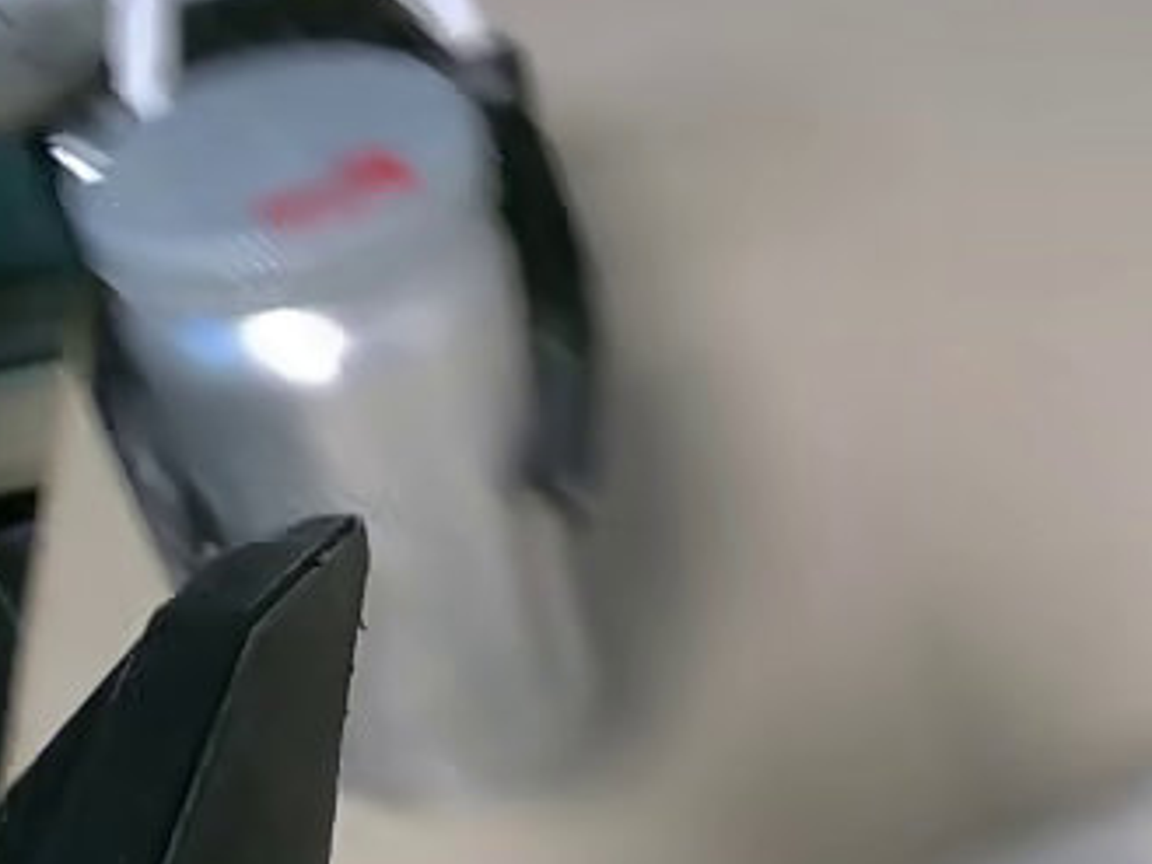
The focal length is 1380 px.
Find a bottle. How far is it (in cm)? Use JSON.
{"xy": [309, 330], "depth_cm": 17.3}
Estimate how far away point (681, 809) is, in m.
0.31
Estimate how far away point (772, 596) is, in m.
0.35
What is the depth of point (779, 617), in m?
0.34
